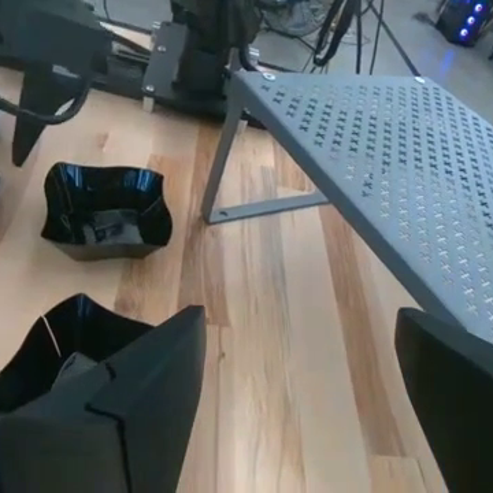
To move the wavy-rimmed square plate located at <106, 207> to the centre of the picture, should it be slid right or left?

right

Which half of the picture would contain the wavy-rimmed square plate located at <106, 207>, left or right, after a flip that keeps the top and bottom edges where they are?

right

